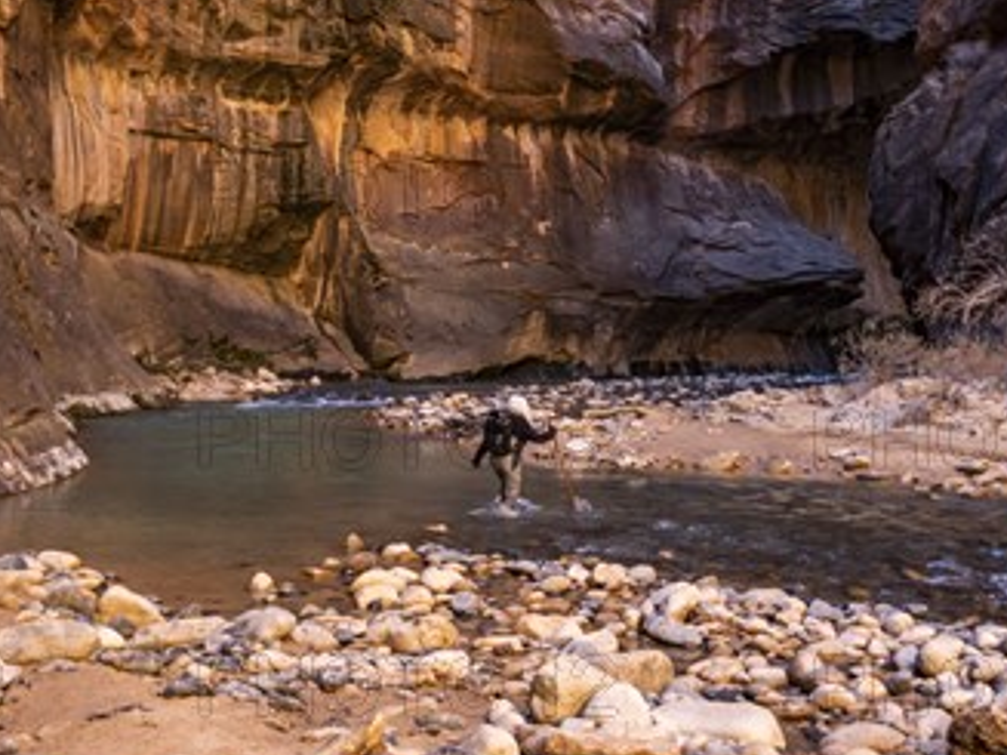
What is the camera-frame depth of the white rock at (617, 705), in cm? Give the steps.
Edge pixels: (582, 712), (652, 712)
Physical size parallel to the image plane: about 30.3 cm
Apparent size = 652 - 582 = 70 px
Focal length: about 1150 px
Distance from the camera = focal length * physical size / apparent size = 1150 * 30.3 / 70 = 497.8 cm
